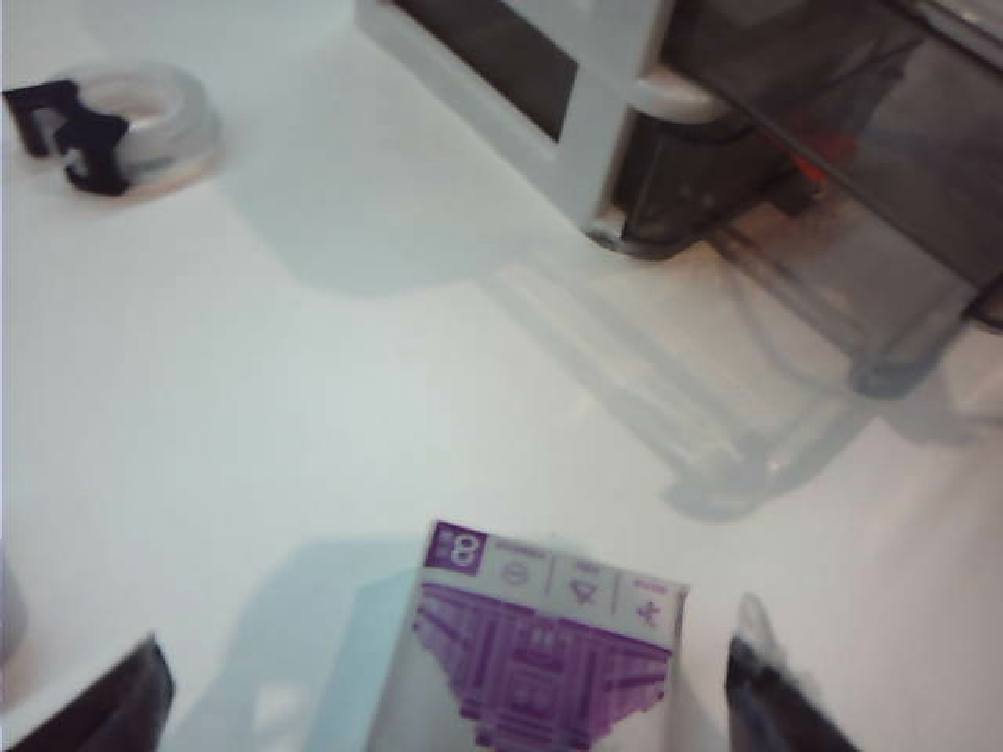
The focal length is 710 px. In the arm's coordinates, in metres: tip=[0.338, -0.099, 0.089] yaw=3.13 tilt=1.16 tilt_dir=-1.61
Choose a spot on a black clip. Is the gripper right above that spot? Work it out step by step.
Black clip: at (97, 146)
Spot straight below the gripper: (443, 719)
Error right in the picture: about -0.115 m
Error up in the picture: about 0.155 m
Picture right, in the arm's axes = (cos(yaw), sin(yaw)) = (cos(3.13), sin(3.13)) = (-1.000, 0.012)
Picture up, in the arm's axes = (-sin(yaw), cos(yaw)) = (-0.012, -1.000)
Move = error right * picture right + error up * picture up = -0.115 * (-1.000, 0.012) + 0.155 * (-0.012, -1.000) = (0.113, -0.156) m
Goal = tip + move = (0.338, -0.099) + (0.113, -0.156) = (0.451, -0.255) m
Length of the move = sqrt(0.113^2 + (-0.156)^2) = 0.193 m
Lined up (within 0.02 m)? 0.193 >= 0.02, so no
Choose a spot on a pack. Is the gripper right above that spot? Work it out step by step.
Pack: at (550, 641)
Spot straight below the gripper: (443, 719)
Error right in the picture: about 0.018 m
Error up in the picture: about 0.014 m
Picture right, in the arm's axes = (cos(yaw), sin(yaw)) = (cos(3.13), sin(3.13)) = (-1.000, 0.012)
Picture up, in the arm's axes = (-sin(yaw), cos(yaw)) = (-0.012, -1.000)
Move = error right * picture right + error up * picture up = 0.018 * (-1.000, 0.012) + 0.014 * (-0.012, -1.000) = (-0.018, -0.014) m
Goal = tip + move = (0.338, -0.099) + (-0.018, -0.014) = (0.320, -0.113) m
Length of the move = sqrt((-0.018)^2 + (-0.014)^2) = 0.023 m
Lined up (within 0.02 m)? 0.023 >= 0.02, so no
